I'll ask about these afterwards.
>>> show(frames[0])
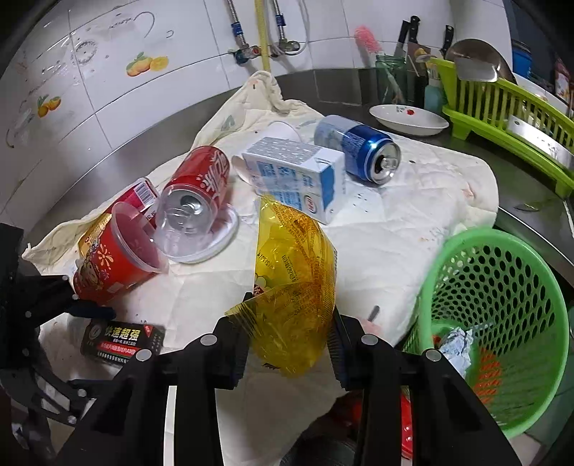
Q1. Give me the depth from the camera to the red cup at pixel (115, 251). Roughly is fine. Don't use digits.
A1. sixteen centimetres

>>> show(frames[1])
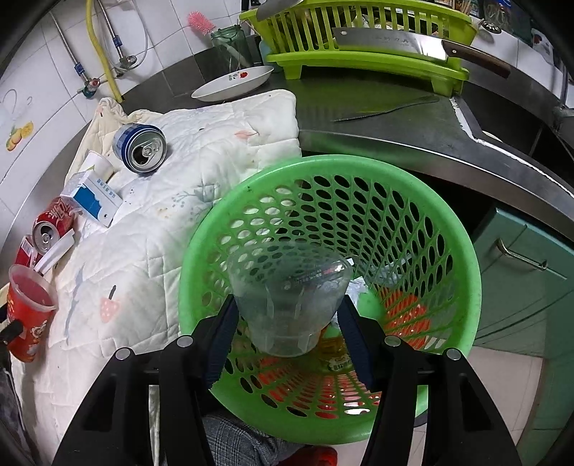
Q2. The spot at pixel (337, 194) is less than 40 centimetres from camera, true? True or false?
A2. true

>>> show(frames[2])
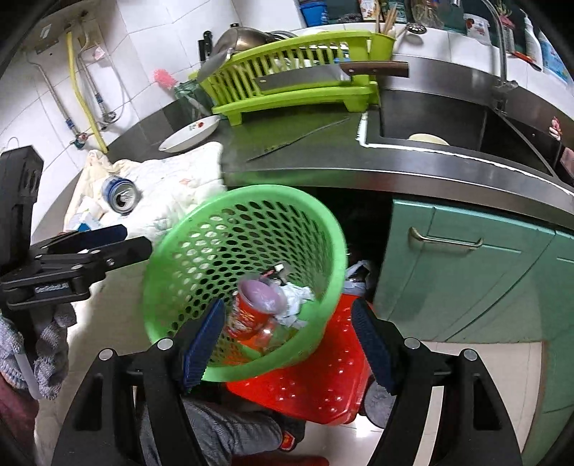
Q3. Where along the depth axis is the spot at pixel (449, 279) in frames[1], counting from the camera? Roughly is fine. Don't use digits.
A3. sixteen centimetres

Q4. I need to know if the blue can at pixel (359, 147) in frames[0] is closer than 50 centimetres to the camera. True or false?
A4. true

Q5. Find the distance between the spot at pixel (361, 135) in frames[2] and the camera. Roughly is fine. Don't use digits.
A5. thirty-one centimetres

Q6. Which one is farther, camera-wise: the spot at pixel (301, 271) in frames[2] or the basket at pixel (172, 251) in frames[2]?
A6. the spot at pixel (301, 271) in frames[2]

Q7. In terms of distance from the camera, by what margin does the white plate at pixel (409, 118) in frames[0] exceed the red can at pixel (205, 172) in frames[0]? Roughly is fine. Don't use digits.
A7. twenty-one centimetres

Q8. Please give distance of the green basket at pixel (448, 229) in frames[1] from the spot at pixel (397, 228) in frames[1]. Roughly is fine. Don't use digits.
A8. eight centimetres

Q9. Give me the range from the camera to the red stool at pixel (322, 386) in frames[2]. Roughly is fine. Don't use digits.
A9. thirty-four centimetres

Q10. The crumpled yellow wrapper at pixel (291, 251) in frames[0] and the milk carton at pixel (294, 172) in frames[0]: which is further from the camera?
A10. the milk carton

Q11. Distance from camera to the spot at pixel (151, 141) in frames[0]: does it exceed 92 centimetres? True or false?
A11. false

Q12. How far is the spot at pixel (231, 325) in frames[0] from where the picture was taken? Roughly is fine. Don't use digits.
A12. nine centimetres

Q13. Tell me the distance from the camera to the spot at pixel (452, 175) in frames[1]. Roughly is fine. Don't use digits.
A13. eighteen centimetres

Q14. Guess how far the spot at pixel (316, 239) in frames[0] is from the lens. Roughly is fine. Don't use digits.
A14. twelve centimetres

